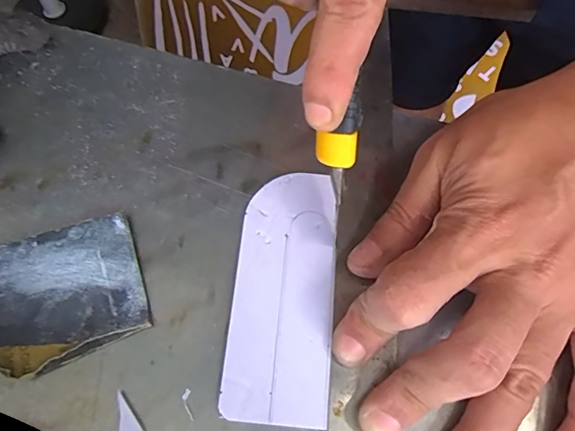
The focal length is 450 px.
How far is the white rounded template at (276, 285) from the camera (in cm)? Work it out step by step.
Opposite edges: (296, 172), (275, 426)
Real size ≈ 11.0 cm
Apparent size = √((296 - 275)² + (426 - 172)²) = 255 px
Depth = focal length × real size / apparent size = 450 × 11.0 / 255 = 19.4 cm
